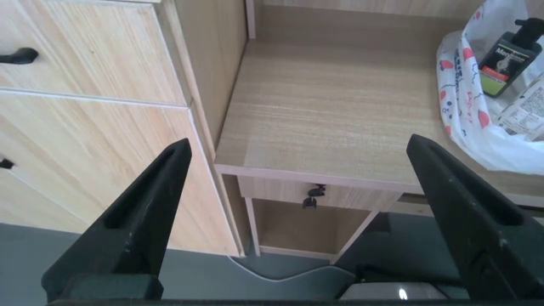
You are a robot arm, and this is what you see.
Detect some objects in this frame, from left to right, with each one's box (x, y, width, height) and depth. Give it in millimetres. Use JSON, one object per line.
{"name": "wooden drawer cabinet", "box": [0, 0, 190, 105], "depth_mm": 281}
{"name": "wooden drawer cabinet", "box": [0, 92, 240, 164], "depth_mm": 471}
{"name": "wooden drawer cabinet", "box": [238, 176, 164, 34], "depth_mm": 500}
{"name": "wooden drawer cabinet", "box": [252, 199, 119, 61], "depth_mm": 947}
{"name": "white plastic bag", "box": [437, 0, 107, 175], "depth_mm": 417}

